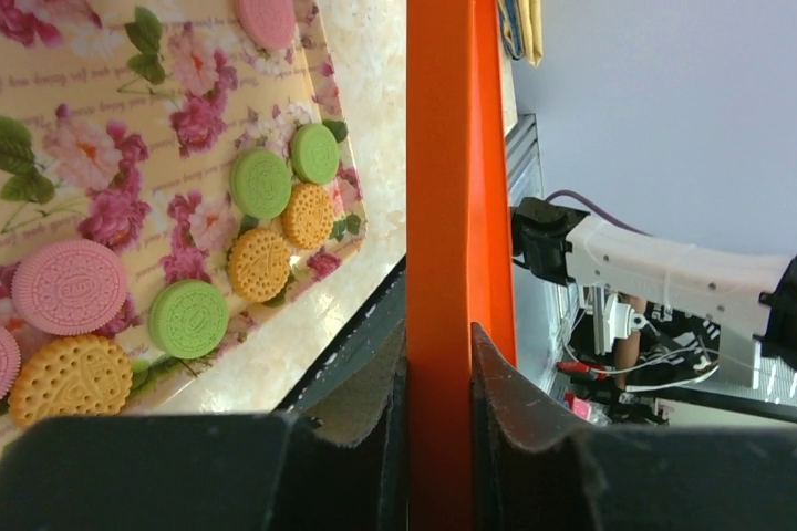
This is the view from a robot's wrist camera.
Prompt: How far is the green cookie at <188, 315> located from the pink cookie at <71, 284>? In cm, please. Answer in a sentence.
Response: In the real scene, the green cookie at <188, 315> and the pink cookie at <71, 284> are separated by 6.2 centimeters, point to point.

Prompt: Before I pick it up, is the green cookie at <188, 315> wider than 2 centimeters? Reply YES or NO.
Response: YES

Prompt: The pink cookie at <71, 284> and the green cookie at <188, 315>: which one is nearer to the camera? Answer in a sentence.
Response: In this photo, of the pink cookie at <71, 284> and the green cookie at <188, 315>, the one closer to the camera is the pink cookie.

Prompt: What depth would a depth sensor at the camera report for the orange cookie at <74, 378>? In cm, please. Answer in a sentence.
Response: From where the picture was taken, the orange cookie at <74, 378> is about 21.7 centimeters away.

